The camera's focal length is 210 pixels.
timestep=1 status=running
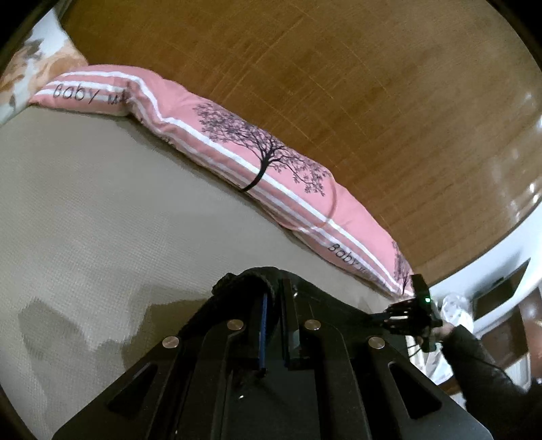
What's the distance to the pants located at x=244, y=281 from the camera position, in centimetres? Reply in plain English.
10.6 centimeters from the camera.
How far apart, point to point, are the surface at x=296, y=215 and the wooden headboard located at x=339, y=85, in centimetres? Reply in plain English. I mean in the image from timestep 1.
Close to 28.6 centimeters.
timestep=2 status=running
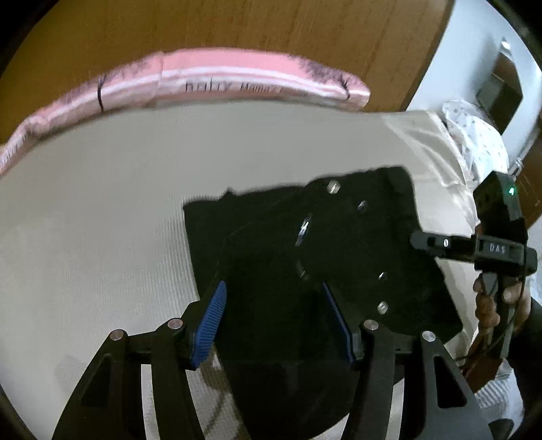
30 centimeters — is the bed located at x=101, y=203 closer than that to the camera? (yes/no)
Yes.
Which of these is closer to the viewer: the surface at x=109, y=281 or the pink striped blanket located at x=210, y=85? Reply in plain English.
The surface at x=109, y=281 is closer to the camera.
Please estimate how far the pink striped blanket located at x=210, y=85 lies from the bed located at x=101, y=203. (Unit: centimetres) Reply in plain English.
My estimate is 29.9 centimeters.
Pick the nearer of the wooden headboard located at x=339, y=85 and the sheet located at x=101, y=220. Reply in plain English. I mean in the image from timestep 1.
Pretty sure it's the sheet.
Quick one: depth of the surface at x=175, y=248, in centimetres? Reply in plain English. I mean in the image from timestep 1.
Roughly 21.2 centimeters from the viewpoint.
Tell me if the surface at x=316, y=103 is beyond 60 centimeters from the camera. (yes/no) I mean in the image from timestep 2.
No.
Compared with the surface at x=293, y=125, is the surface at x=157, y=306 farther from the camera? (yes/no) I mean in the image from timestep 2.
No.
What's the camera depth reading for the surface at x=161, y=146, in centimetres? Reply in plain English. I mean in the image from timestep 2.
Its depth is about 26.3 centimeters.
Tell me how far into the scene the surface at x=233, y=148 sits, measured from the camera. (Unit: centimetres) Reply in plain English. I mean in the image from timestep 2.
I'd say 28.8 centimeters.
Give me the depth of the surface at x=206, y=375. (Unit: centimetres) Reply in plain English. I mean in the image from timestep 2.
The camera is 13.5 centimeters from the surface at x=206, y=375.
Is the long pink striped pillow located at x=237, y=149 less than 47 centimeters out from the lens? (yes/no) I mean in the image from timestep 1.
Yes.
